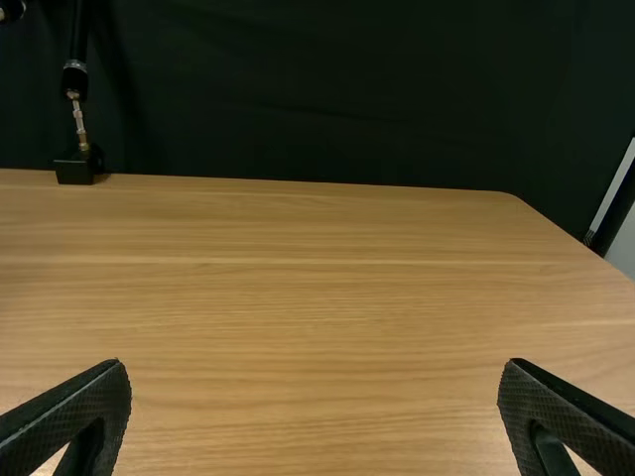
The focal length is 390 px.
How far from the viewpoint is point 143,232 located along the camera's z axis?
0.447 meters

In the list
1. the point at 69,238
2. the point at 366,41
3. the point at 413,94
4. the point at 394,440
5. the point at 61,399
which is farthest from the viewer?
the point at 413,94

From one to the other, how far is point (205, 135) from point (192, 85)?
8.2 cm

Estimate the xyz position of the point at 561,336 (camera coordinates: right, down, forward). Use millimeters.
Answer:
(237, 92, 361)

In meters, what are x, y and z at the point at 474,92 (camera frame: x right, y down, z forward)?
(0.284, -0.256, 0.665)

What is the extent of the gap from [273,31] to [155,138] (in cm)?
26.8

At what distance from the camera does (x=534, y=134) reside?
707mm

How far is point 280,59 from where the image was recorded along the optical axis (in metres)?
0.620

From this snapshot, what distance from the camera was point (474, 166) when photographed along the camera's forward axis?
0.730m

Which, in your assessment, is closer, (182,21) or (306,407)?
(306,407)

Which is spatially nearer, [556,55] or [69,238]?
[69,238]

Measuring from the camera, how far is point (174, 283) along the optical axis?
1.222 feet

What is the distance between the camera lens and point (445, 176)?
73.6 cm

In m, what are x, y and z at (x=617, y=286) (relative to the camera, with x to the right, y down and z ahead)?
(0.363, 0.055, 0.451)

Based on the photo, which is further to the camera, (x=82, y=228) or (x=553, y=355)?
(x=82, y=228)

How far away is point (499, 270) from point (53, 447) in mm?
469

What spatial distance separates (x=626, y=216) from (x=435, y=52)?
1.669ft

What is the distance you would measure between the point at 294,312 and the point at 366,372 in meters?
0.087

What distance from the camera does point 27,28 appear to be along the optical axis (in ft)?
1.806

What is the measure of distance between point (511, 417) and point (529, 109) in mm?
742

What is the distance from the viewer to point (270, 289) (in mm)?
380

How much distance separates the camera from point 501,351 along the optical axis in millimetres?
337

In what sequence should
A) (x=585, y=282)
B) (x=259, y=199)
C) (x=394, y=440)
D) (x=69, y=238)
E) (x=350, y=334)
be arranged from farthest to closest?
(x=259, y=199)
(x=585, y=282)
(x=69, y=238)
(x=350, y=334)
(x=394, y=440)
